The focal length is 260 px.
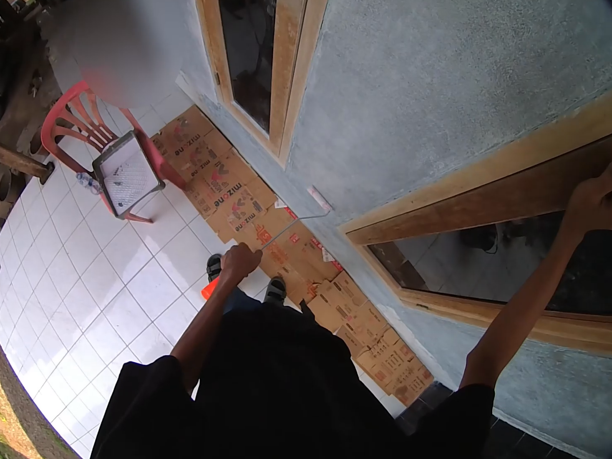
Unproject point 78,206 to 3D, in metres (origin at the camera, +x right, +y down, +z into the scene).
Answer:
(-1.646, -0.176, 1.311)

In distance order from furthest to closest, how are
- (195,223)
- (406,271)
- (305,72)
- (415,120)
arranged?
(406,271) → (195,223) → (305,72) → (415,120)

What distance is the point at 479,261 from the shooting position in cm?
170.2

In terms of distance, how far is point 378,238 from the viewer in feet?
2.761

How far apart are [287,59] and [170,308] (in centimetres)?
148.7

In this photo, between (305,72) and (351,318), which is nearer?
(305,72)

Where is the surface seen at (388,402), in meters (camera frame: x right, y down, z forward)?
(0.630, 1.257, 1.503)

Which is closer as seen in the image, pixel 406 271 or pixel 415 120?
pixel 415 120

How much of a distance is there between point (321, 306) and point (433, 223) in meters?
1.131

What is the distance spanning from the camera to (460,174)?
14.22 inches

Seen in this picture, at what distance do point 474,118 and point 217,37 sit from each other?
74.7 cm

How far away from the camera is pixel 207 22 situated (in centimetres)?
54.3

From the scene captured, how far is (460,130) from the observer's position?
0.301 metres

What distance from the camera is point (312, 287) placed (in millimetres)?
1527

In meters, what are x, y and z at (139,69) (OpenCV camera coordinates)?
(-1.211, -1.210, 1.337)

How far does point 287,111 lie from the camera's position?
2.280 ft

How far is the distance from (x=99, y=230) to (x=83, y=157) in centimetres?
63.0

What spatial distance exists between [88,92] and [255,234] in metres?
1.212

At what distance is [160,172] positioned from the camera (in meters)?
1.056

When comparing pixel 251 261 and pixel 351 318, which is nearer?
pixel 251 261

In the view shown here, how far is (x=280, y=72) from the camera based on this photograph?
1.814 ft

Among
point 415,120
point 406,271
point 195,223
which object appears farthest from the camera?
point 406,271

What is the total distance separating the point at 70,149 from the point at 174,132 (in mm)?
918
